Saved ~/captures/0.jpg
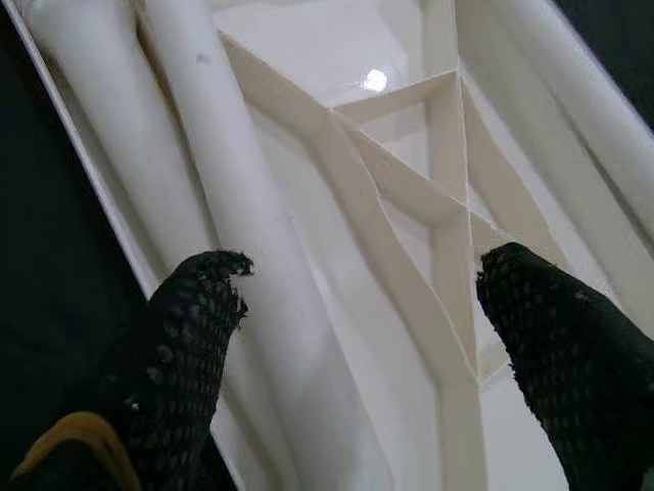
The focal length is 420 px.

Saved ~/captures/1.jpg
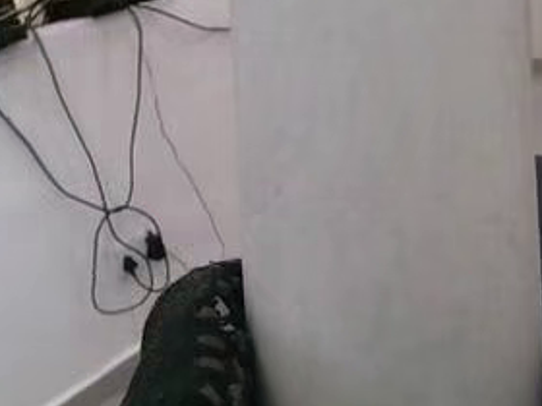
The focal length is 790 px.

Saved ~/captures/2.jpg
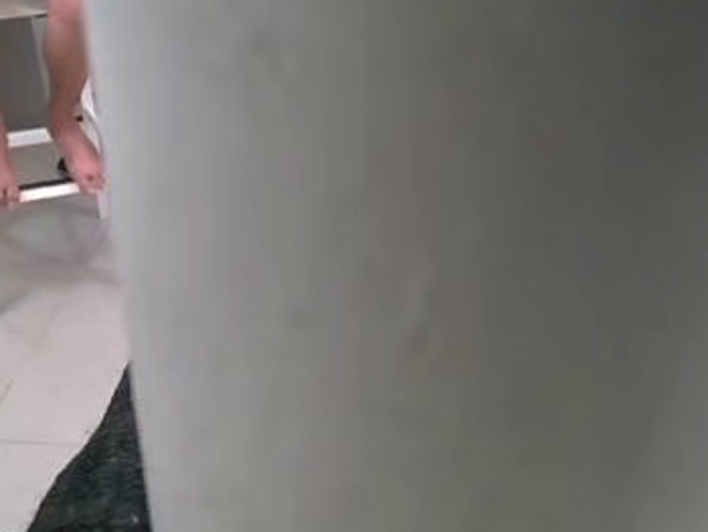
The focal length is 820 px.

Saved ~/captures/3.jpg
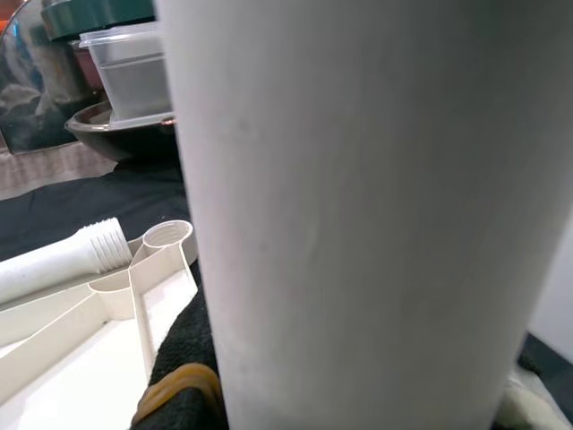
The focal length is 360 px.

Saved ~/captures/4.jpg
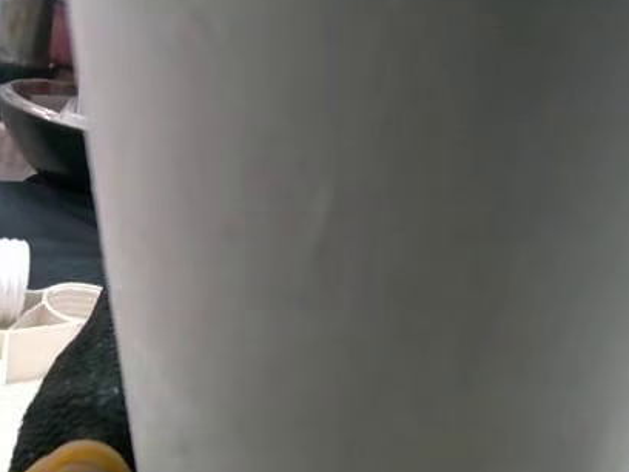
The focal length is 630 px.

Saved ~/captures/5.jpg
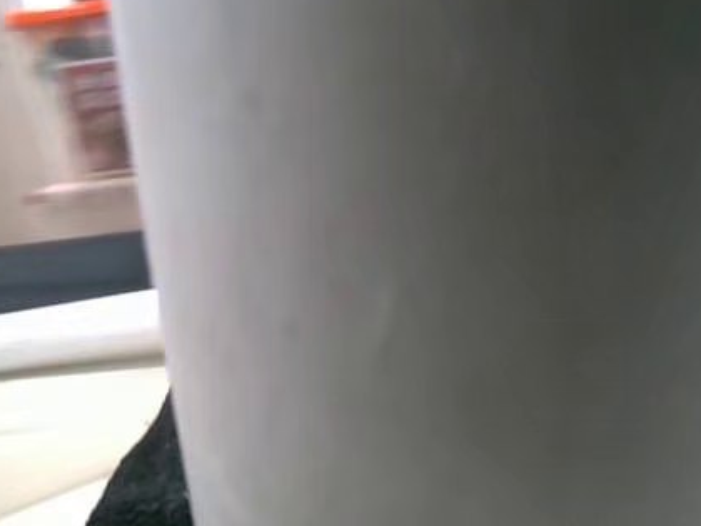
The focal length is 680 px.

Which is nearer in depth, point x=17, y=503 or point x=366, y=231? point x=366, y=231
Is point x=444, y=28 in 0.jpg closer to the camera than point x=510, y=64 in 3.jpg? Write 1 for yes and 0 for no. 0
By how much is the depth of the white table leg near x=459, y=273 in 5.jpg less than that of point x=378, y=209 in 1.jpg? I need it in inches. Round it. 1 in
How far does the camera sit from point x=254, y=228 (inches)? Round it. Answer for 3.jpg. 2 in
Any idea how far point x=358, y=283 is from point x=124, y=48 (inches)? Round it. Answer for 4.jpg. 1 in
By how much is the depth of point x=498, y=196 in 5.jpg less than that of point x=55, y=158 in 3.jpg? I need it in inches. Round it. 31 in
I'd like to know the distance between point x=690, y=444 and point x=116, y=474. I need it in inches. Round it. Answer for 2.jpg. 2 in
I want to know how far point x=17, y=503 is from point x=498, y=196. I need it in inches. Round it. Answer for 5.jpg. 10 in
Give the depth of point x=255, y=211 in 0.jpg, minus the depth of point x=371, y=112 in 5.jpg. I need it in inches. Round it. 4 in
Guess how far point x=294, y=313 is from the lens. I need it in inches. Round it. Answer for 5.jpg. 2 in
